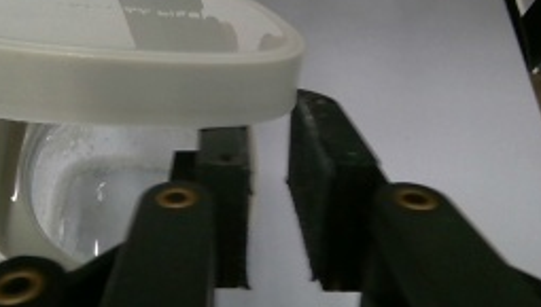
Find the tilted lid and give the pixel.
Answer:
(111, 51)

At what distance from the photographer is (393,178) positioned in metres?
0.266

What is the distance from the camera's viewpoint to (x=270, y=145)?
0.827 ft

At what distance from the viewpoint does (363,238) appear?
86 mm

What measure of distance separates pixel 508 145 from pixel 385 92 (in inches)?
3.28

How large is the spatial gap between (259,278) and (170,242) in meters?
0.167

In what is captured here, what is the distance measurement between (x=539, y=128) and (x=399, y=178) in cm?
11.3

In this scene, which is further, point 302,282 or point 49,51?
point 302,282

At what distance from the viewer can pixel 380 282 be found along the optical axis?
0.078m

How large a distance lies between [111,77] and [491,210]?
0.837ft

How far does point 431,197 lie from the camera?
0.259 ft

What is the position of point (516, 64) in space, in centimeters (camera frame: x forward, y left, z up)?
(32.8, -16.6, 6.1)

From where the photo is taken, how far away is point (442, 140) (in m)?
0.286

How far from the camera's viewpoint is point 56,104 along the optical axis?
0.078 metres

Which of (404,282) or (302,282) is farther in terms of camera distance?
(302,282)

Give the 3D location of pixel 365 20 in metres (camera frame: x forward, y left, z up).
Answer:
(0.305, -0.062, 0.088)

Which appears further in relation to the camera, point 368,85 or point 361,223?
point 368,85

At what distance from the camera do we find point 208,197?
0.244 ft
